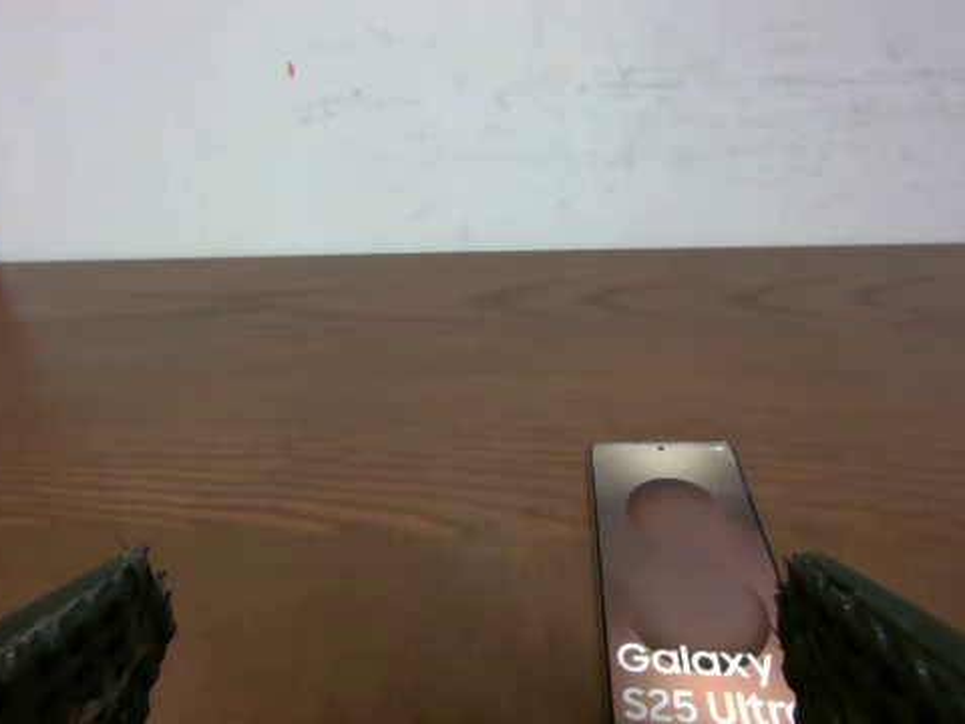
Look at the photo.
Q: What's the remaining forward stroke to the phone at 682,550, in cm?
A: The phone at 682,550 is 16.2 centimetres ahead.
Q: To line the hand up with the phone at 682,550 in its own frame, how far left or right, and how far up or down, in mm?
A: Shift 104 millimetres right and 138 millimetres down.
